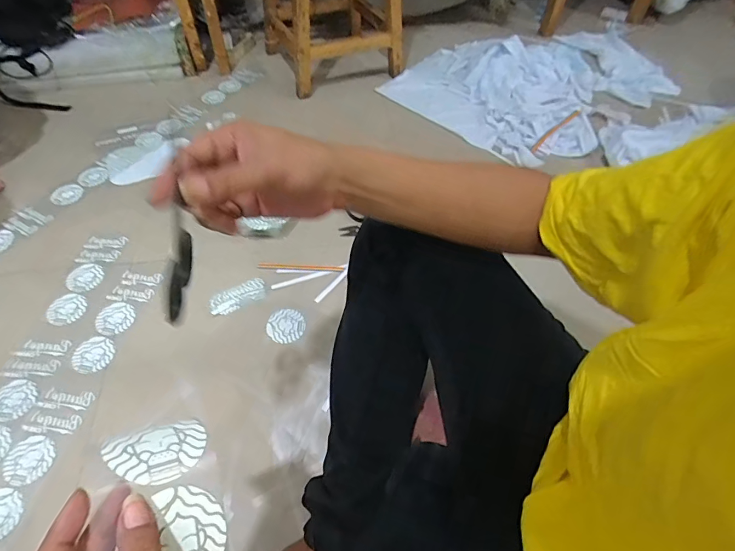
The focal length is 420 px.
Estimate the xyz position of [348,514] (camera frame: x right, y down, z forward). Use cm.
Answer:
(-2.2, 27.1, 47.9)

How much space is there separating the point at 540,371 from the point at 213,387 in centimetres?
47.9

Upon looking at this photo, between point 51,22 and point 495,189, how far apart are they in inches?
55.77

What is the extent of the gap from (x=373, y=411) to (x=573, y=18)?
1564 millimetres

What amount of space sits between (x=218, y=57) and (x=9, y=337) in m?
0.895

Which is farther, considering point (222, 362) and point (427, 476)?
point (222, 362)

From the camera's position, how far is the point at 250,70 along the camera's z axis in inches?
47.47

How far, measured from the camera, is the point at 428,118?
1.120m

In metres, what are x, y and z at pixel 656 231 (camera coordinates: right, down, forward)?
(0.206, -0.032, 0.314)

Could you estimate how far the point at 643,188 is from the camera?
323 mm

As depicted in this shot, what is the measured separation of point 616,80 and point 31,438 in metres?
1.566

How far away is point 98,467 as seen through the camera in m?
0.585

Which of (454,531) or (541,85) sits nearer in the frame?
(454,531)

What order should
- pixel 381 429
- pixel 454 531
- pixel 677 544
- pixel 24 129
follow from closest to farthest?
pixel 677 544 < pixel 454 531 < pixel 381 429 < pixel 24 129

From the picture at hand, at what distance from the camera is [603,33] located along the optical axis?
1.378 meters

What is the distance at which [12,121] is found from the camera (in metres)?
1.049

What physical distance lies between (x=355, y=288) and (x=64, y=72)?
3.904 feet

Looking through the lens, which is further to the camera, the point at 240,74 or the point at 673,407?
the point at 240,74

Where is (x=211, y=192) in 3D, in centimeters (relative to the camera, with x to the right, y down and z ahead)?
(-10.8, -5.7, 28.7)

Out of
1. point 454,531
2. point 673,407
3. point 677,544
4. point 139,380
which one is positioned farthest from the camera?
point 139,380

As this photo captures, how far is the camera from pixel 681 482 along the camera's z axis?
266 mm

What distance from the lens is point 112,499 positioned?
0.268 m

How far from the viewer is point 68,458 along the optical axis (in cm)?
59.0
